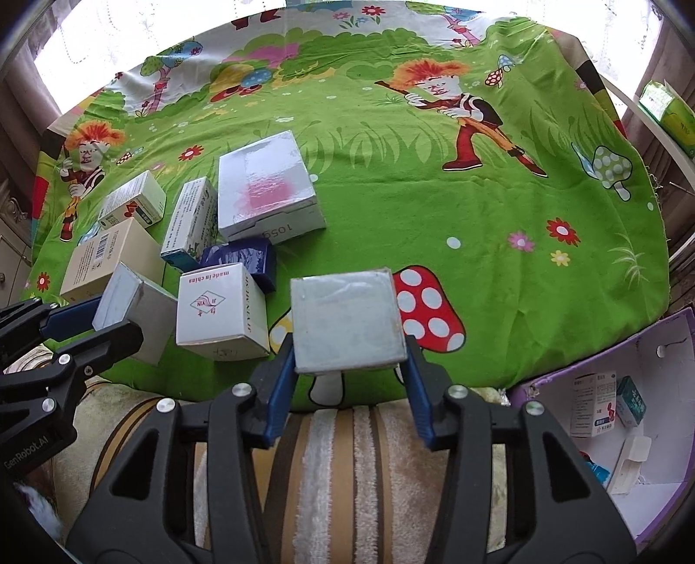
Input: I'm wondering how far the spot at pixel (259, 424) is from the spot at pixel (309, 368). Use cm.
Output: 3.2 cm
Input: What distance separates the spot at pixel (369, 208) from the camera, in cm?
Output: 19.3 cm
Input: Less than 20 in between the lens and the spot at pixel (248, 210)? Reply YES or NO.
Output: YES
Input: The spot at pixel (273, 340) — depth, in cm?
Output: 15.0 cm
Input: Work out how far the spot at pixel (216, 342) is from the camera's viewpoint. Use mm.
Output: 112 mm
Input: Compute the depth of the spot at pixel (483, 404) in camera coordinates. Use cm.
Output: 6.7 cm
